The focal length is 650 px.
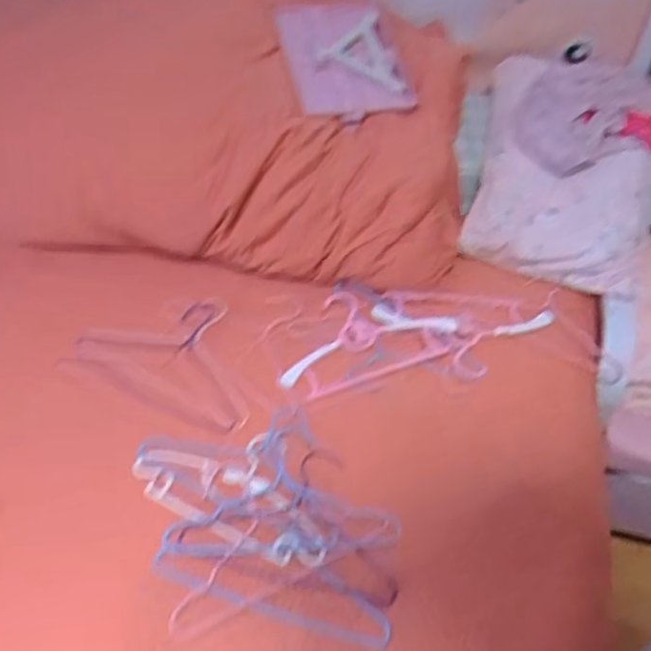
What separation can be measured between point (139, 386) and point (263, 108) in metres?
0.48

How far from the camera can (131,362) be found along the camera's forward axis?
98.7 cm

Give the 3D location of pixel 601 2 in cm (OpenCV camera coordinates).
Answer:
(50.4, -58.8, 123.8)

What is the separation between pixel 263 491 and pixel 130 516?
0.571 ft

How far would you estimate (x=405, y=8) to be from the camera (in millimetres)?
1181

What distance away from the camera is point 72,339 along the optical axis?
1.01 m

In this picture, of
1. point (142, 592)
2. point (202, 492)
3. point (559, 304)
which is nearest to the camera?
point (142, 592)

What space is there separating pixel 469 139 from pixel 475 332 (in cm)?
40.3

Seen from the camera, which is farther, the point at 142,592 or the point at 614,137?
the point at 614,137

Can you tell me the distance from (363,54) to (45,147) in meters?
0.58

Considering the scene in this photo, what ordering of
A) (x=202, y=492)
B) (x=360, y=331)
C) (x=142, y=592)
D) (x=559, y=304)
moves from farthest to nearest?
1. (x=559, y=304)
2. (x=360, y=331)
3. (x=202, y=492)
4. (x=142, y=592)

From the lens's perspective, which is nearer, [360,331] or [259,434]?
[259,434]

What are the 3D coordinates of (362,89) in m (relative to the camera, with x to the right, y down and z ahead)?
(0.061, -0.393, 1.118)

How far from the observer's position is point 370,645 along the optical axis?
733 mm

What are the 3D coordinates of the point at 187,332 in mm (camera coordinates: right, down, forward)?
(-221, 12, 1042)

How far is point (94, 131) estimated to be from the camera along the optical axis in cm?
112.5

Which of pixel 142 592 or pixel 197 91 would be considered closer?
pixel 142 592

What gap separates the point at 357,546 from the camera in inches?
31.48

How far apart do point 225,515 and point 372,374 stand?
12.06 inches

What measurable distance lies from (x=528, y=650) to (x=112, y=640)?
477 mm

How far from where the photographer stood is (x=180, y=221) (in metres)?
1.28

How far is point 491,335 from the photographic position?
104.7 cm

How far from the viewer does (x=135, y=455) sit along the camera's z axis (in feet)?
2.89
